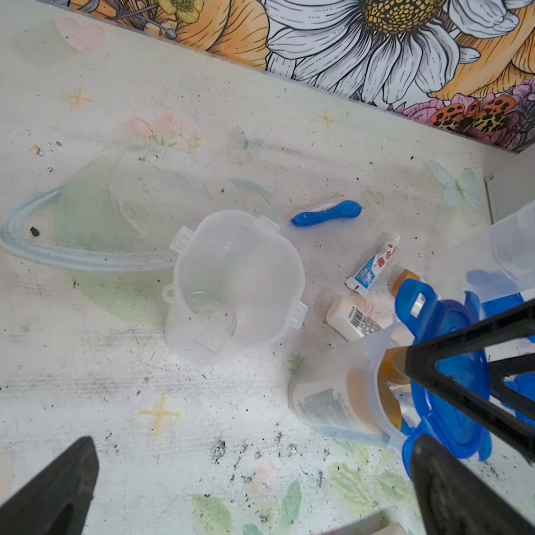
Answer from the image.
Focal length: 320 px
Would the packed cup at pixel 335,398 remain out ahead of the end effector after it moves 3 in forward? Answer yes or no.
yes
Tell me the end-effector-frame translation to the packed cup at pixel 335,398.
right: 5.6 cm, then down: 9.1 cm, then forward: 10.7 cm
